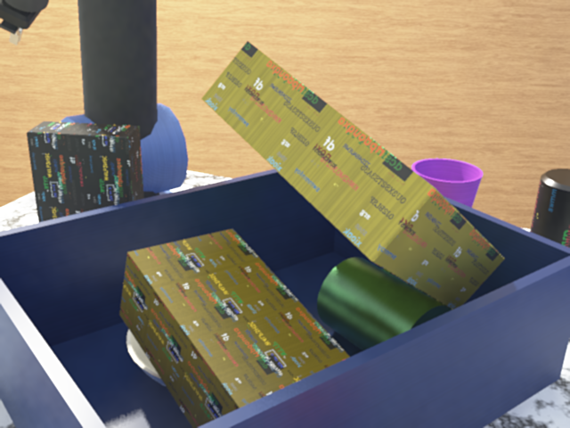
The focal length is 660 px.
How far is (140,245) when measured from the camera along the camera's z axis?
2.016ft

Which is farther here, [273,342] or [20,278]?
[20,278]

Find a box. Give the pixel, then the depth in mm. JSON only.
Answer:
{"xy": [219, 325], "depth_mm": 449}

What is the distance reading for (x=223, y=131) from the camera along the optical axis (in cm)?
293.1

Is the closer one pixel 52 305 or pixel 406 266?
pixel 406 266

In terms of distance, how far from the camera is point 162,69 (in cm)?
283.1

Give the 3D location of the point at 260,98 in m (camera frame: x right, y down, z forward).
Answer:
(-0.019, -0.088, 0.504)

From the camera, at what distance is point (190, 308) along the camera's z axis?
17.92 inches

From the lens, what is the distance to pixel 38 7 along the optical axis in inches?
37.45

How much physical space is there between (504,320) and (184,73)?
2520mm

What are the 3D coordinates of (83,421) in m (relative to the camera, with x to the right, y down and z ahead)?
(-0.103, 0.106, 0.339)

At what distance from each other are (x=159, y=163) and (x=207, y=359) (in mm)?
383

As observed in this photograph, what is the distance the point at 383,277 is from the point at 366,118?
2.37 metres

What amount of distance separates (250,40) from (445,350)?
8.127ft

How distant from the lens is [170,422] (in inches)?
20.02

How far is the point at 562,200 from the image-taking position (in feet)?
2.20

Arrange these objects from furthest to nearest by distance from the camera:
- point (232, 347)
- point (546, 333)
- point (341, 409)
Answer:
point (546, 333), point (232, 347), point (341, 409)

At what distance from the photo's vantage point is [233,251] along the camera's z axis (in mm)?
520
